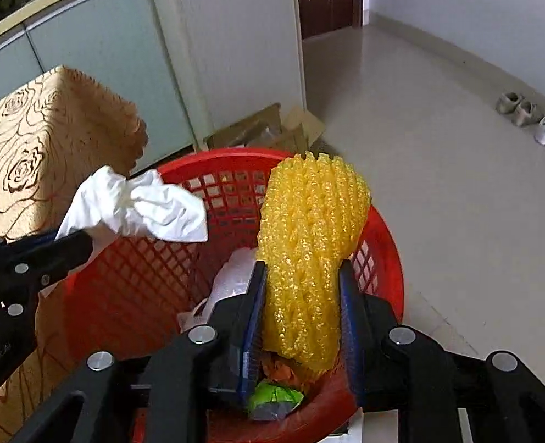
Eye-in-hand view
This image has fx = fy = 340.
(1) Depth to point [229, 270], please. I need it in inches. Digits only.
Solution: 9.2
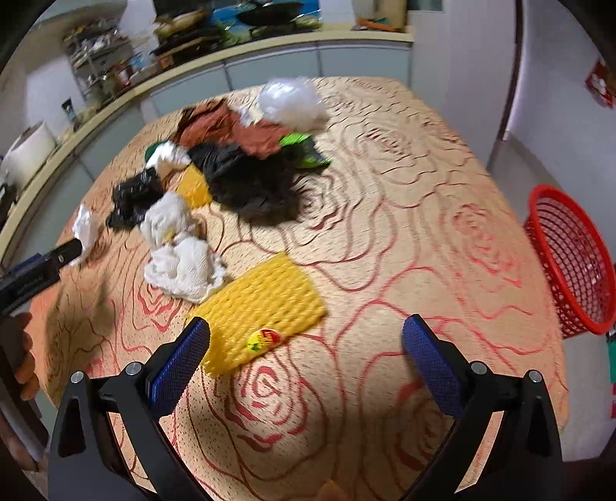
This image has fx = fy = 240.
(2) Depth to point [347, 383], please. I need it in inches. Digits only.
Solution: 4.4
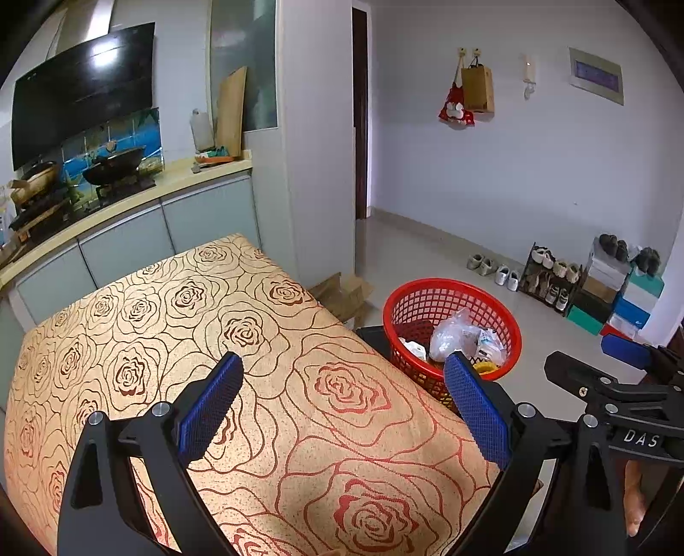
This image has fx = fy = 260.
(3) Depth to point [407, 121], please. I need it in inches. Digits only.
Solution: 69.2
